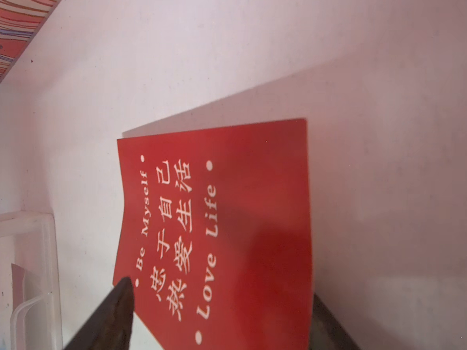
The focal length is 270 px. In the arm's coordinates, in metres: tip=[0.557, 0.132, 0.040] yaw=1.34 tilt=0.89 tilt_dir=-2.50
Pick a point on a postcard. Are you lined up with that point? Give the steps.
Postcard: at (215, 210)
Where the gripper would land if lowered straight down: (215, 289)
Gap right in the picture ≈ -0.001 m
Gap up in the picture ≈ 0.025 m
Picture right, in the arm's axes = (cos(yaw), sin(yaw)) = (cos(1.34), sin(1.34)) = (0.229, 0.973)
Picture up, in the arm's axes = (-sin(yaw), cos(yaw)) = (-0.973, 0.229)
Move = gap right · picture right + gap up · picture up = -0.001 · (0.229, 0.973) + 0.025 · (-0.973, 0.229) = (-0.025, 0.005) m
New position = tip + move = (0.557, 0.132) + (-0.025, 0.005) = (0.532, 0.137) m
Distance to move = √((-0.025)² + 0.005²) = 0.025 m
Lined up (within 0.02 m)? 0.025 ≥ 0.02, so no
